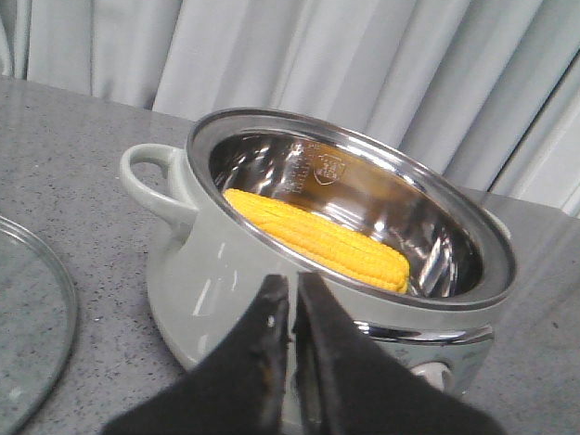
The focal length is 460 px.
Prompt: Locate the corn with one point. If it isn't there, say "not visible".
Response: [315, 238]

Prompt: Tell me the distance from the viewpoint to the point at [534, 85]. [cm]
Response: Approx. 77.4 cm.

